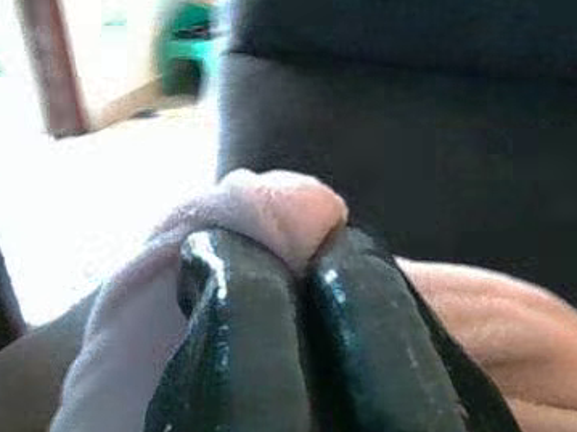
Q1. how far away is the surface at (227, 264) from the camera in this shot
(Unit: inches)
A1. 3.0 inches

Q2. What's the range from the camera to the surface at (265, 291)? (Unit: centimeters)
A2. 7.0 centimeters

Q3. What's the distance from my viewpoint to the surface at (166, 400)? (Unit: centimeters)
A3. 6.1 centimeters

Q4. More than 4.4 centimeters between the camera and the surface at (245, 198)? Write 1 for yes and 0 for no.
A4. 1

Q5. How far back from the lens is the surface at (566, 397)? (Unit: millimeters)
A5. 107 millimeters

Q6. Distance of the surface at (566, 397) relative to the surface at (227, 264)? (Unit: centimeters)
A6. 6.5 centimeters

